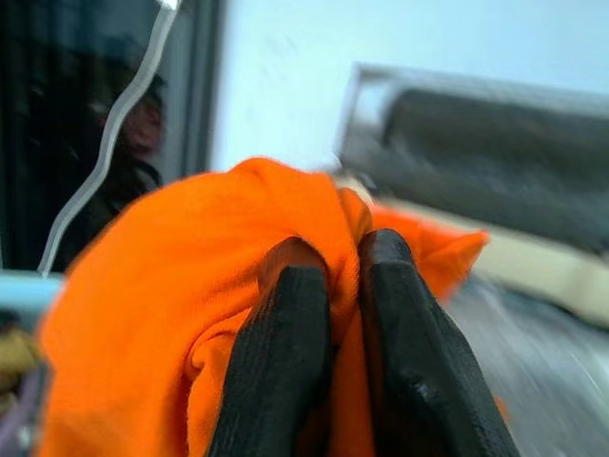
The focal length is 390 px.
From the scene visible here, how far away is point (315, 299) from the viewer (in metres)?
0.067

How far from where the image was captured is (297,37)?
2.066ft

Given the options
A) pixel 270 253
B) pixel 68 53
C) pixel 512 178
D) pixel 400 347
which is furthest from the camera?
pixel 68 53

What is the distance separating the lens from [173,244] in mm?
111

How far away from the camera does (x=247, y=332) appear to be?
65 millimetres

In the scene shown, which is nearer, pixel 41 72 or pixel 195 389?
pixel 195 389

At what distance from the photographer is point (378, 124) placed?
0.500 m

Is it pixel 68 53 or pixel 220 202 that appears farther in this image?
pixel 68 53

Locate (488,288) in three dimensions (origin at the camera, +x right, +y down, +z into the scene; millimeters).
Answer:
(209, 75, 430)

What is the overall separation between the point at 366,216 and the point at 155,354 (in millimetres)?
62

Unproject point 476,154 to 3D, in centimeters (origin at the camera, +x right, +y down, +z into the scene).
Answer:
(20.4, -8.0, 45.1)

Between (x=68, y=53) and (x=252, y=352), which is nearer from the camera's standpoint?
(x=252, y=352)

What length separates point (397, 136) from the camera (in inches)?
19.21

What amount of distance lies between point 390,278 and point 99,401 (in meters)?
0.081

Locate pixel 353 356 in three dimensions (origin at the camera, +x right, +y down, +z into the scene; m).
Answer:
(0.009, 0.024, 0.069)

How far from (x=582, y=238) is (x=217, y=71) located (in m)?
0.612

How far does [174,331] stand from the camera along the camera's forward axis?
0.094m

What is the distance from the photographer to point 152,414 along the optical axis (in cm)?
8.8

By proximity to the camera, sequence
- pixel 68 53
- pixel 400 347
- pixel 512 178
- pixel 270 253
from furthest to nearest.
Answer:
1. pixel 68 53
2. pixel 512 178
3. pixel 270 253
4. pixel 400 347

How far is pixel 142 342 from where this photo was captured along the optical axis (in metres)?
0.097

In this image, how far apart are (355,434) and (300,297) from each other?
0.023 metres

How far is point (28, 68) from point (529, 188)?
4.020ft

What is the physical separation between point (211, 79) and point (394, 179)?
0.407 meters
